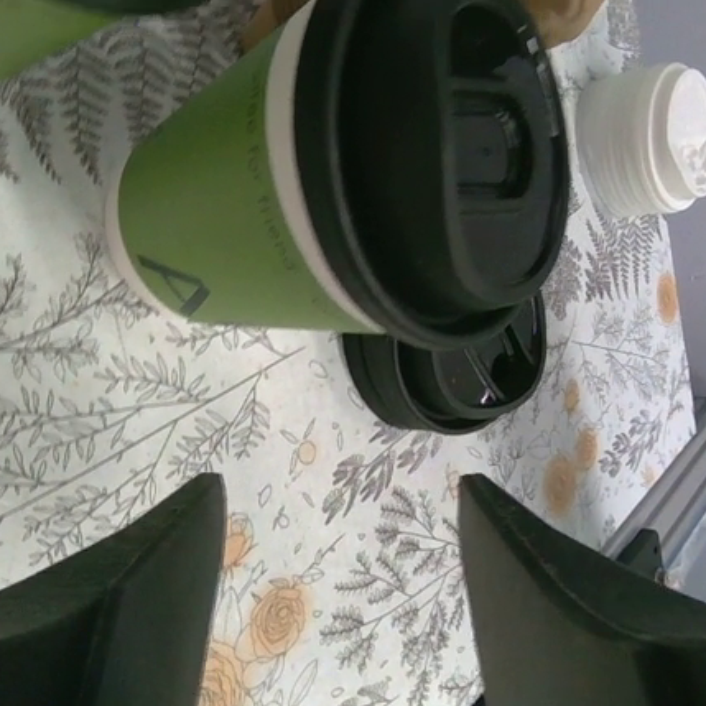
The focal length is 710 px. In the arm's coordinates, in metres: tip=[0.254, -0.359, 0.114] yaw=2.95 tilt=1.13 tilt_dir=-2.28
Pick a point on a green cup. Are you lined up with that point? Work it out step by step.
Green cup: pixel (338, 201)
Where the gripper would land if lowered vertically: (104, 457)
Gap right in the image ≈ -0.011 m, ignoring height (the point only appears right of the landing spot because of the viewpoint)
Gap up in the image ≈ 0.055 m
Image right, in the arm's axes = (cos(yaw), sin(yaw)) = (cos(2.95), sin(2.95)) = (-0.982, 0.190)
Image up, in the arm's axes = (-sin(yaw), cos(yaw)) = (-0.190, -0.982)
Move = gap right * image right + gap up * image up = -0.011 * (-0.982, 0.190) + 0.055 * (-0.190, -0.982) = (0.000, -0.056) m
Target = tip + move = (0.254, -0.359) + (0.000, -0.056) = (0.254, -0.415) m
Length of the move = sqrt(0.000^2 + (-0.056)^2) = 0.056 m
Lined up (within 0.02 m)? 0.056 >= 0.02, so no
